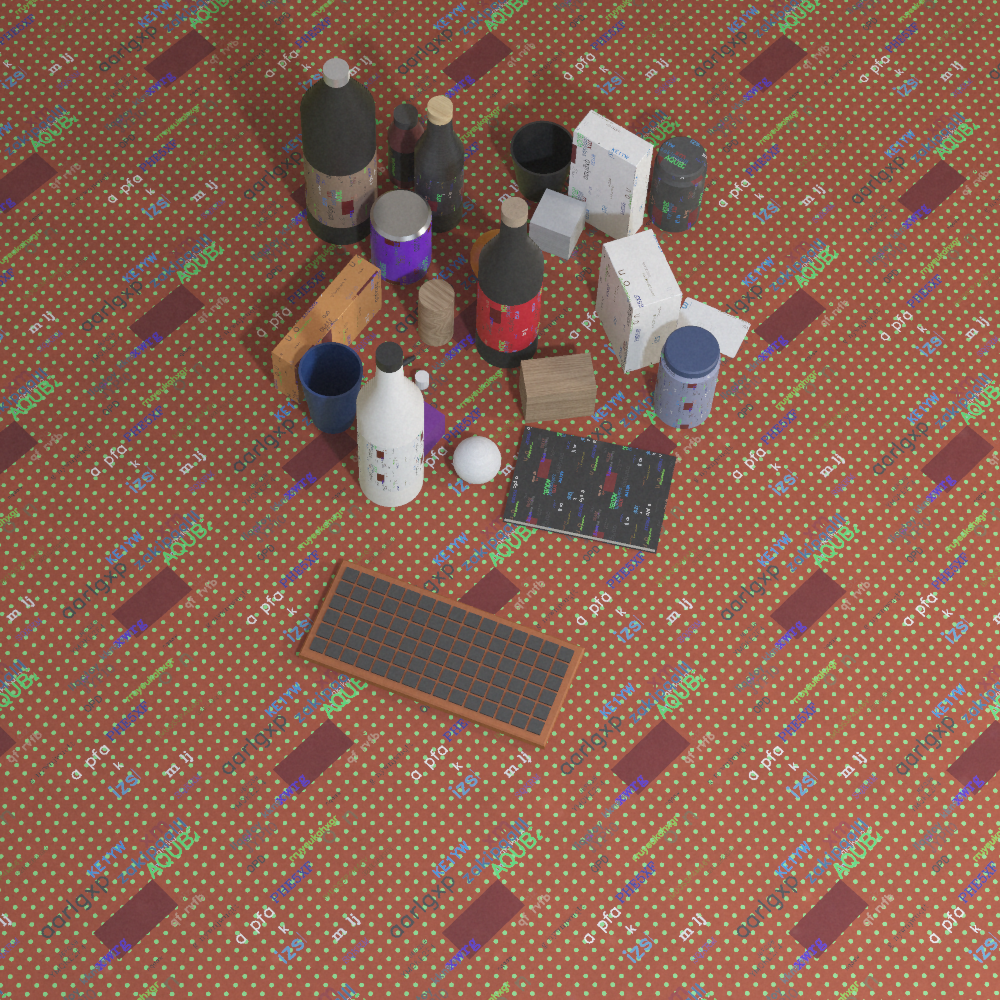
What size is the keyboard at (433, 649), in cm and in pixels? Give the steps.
Physical span ~ 30.0 cm
Edges: (320, 607), (564, 698)
Span in pixels = sqrt((564 - 320)**2 + (698 - 607)**2) = 260 px
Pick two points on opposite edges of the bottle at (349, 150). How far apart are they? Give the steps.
Physical span ~ 8.5 cm
Edges: (303, 152), (375, 150)
Span in pixels = sqrt((375 - 303)**2 + (152 - 150)**2) = 72 px
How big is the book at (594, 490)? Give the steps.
Physical span ~ 18.2 cm
Edges: (514, 473), (665, 505)
Span in pixels = sqrt((665 - 514)**2 + (505 - 473)**2) = 154 px
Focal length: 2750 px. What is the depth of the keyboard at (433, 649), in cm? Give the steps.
Distance = focal length * physical span / span in pixels = 2750 * 30.0 / 260 = 317.3 cm
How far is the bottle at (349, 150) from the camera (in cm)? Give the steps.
Distance = focal length * physical span / span in pixels = 2750 * 8.5 / 72 = 324.7 cm
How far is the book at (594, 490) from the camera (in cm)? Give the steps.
Distance = focal length * physical span / span in pixels = 2750 * 18.2 / 154 = 325.0 cm
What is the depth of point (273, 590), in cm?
318.5
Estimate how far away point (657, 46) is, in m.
3.541
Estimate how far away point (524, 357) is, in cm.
331.3
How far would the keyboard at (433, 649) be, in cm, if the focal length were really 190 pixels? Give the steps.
Distance = focal length * physical span / span in pixels = 190 * 30.0 / 260 = 21.9 cm
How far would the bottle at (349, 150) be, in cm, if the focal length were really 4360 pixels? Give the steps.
Distance = focal length * physical span / span in pixels = 4360 * 8.5 / 72 = 514.7 cm
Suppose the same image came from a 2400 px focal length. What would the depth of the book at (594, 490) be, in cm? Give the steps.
Distance = focal length * physical span / span in pixels = 2400 * 18.2 / 154 = 283.6 cm
